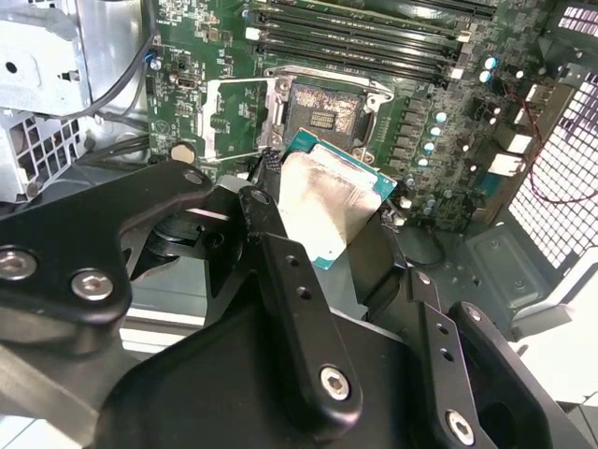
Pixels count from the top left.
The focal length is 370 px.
Depth comparison of the surface at (75,42) and the surface at (266,137): the farther is the surface at (266,137).
The distance separating the surface at (75,42) and the surface at (206,106) is roughly 8 cm.
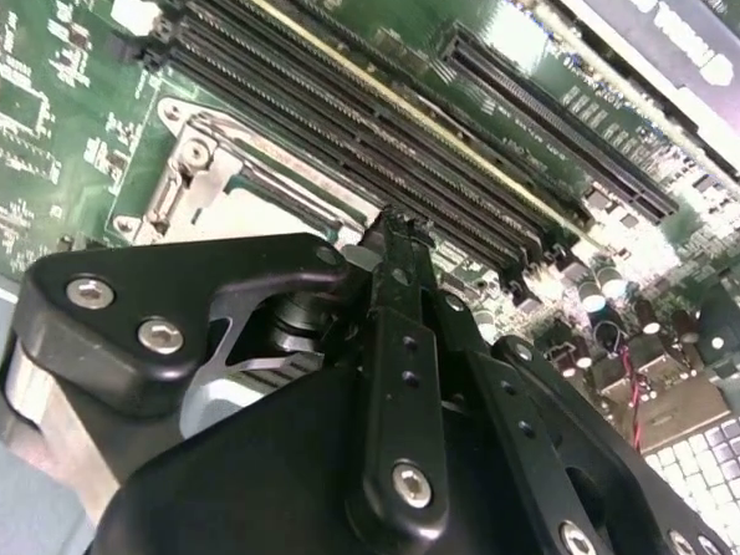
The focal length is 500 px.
Depth comparison of the surface at (309,86) and the surface at (280,294): the farther is the surface at (309,86).
The distance separating the surface at (565,263) and the surface at (353,296) is roughly 8 cm.
